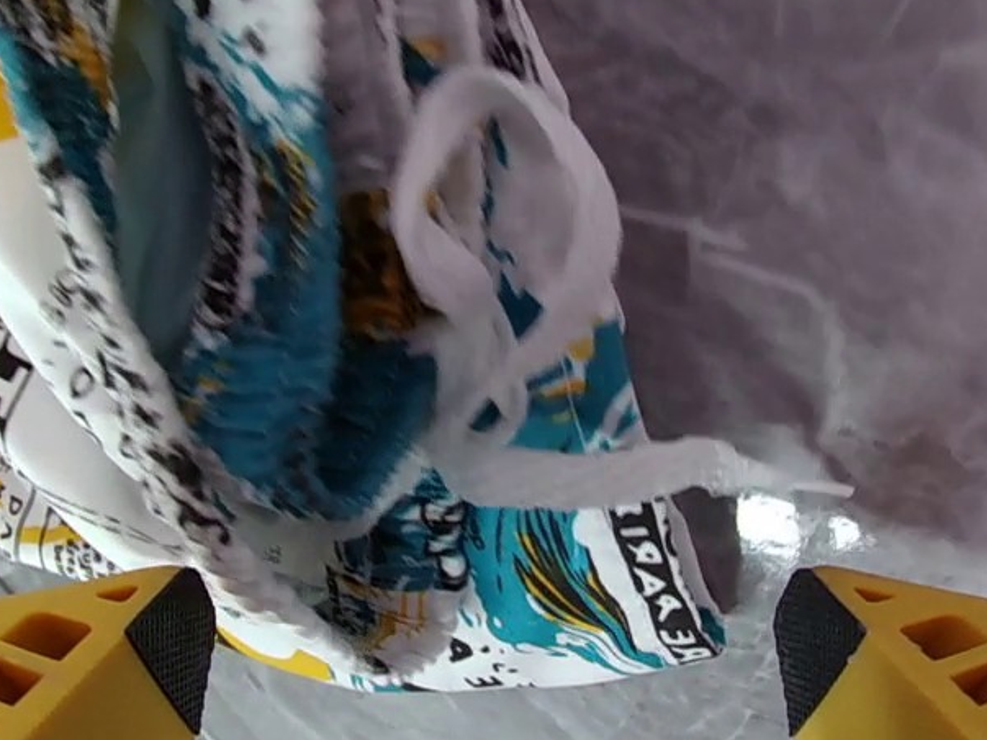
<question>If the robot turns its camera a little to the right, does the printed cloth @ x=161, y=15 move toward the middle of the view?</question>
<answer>no</answer>
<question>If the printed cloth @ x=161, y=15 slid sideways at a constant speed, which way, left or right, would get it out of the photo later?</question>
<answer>right</answer>
